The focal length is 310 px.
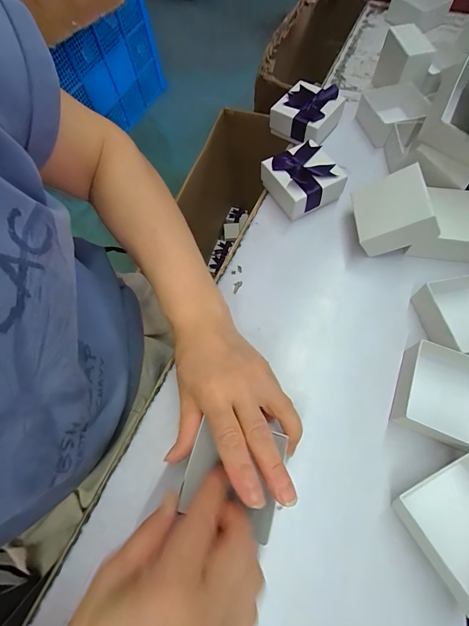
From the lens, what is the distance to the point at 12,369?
16.8 cm

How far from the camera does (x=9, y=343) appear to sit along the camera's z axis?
16.1cm

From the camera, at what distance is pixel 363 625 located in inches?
8.47

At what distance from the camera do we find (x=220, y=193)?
1.207 m

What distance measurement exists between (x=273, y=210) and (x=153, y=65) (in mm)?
1843

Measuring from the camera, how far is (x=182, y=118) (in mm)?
1907

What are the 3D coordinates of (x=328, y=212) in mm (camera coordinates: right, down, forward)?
(114, -121, 359)

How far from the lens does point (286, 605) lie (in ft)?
0.741

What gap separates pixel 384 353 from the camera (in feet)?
0.940

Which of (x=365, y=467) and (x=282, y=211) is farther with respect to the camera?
(x=282, y=211)

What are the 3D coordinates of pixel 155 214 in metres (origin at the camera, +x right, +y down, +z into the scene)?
(-0.070, -0.088, 0.270)

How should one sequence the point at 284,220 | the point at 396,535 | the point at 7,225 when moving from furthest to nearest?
1. the point at 284,220
2. the point at 396,535
3. the point at 7,225

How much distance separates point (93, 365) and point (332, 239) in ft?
0.895

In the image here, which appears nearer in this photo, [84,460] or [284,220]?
[84,460]

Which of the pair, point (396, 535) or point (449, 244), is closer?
point (396, 535)

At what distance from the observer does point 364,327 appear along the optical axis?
0.296 m

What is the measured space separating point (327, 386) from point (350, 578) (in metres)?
0.134

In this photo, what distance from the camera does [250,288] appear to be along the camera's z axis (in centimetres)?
32.2

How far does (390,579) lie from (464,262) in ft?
0.951

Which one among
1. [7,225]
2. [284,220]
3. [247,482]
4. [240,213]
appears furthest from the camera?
[240,213]

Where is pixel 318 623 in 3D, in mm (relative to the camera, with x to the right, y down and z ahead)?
(58, 213, 220)

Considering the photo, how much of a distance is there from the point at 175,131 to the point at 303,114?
1913mm

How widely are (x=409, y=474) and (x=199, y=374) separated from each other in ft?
0.610
